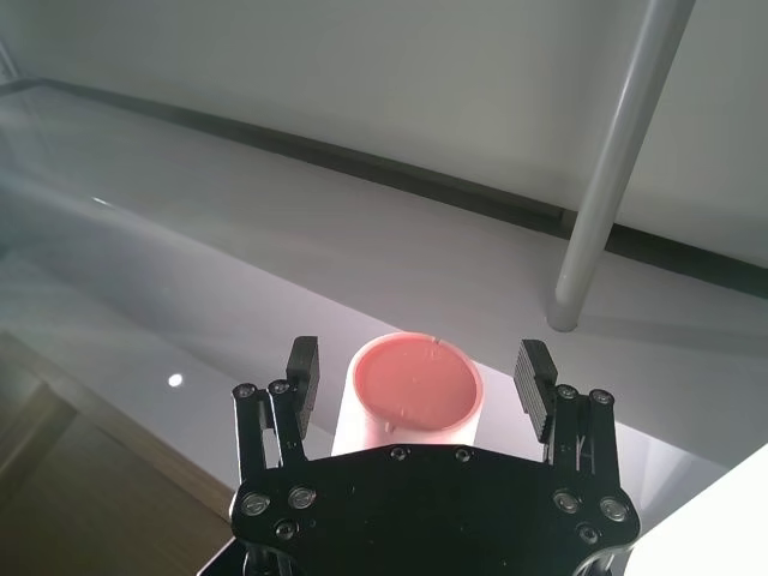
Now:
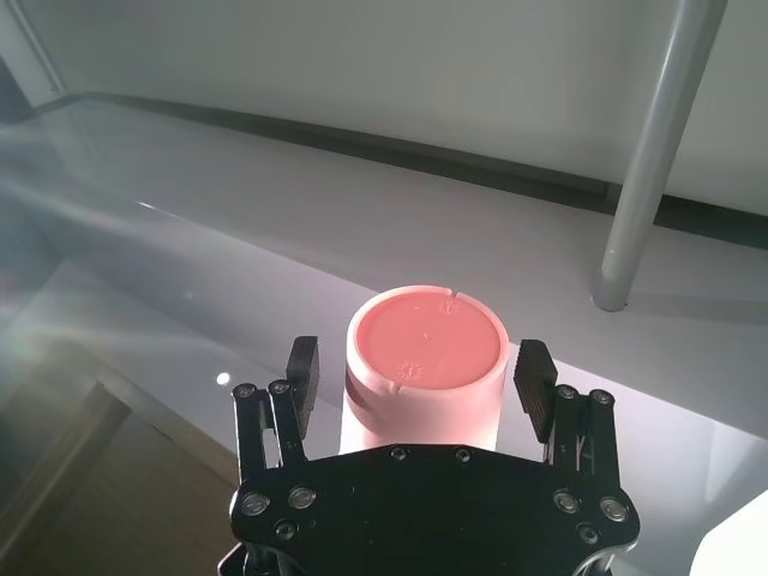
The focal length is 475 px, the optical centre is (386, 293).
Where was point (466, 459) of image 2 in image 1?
on the gripper
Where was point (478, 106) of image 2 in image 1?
[447, 129]
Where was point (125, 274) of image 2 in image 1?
[79, 270]
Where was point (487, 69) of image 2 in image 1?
[458, 95]
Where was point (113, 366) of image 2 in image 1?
[61, 366]
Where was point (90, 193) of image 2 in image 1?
[47, 187]
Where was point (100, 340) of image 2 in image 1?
[47, 337]
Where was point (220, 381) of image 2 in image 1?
[172, 382]
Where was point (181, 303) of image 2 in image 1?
[139, 303]
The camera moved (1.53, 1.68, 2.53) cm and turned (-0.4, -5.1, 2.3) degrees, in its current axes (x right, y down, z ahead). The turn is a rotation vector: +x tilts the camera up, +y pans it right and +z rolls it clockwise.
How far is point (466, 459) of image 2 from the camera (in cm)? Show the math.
In image 1: it moves with the camera, so can't triangulate
Estimated depth ≈ 12.0 cm
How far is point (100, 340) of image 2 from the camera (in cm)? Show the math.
In image 1: (47, 337)
Lens distortion: small
Without the rotation = (47, 337) rotated by (0.4, 5.1, -2.3) degrees = (109, 343)
Parallax in x = 109 - 100 = 9 px, too small to triangulate
Estimated depth ≈ 171.8 cm
